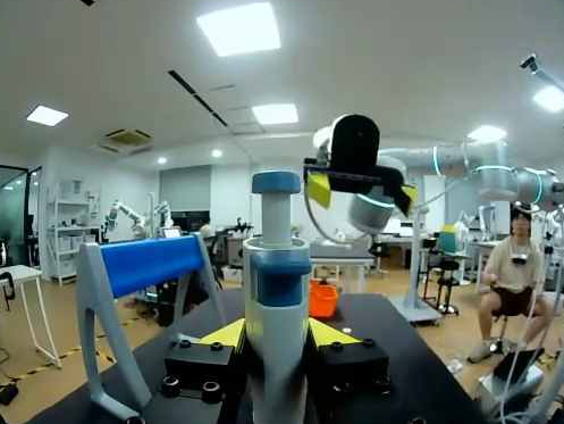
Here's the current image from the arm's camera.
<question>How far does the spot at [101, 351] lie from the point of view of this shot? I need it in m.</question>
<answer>1.305 m</answer>
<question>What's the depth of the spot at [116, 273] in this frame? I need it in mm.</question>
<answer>244 mm</answer>
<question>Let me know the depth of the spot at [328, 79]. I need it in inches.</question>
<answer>95.3 in</answer>
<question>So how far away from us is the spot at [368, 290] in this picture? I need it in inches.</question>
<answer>134.0 in</answer>
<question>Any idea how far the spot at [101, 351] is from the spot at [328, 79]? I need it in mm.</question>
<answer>3499 mm</answer>
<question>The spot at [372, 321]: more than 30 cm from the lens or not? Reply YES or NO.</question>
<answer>YES</answer>
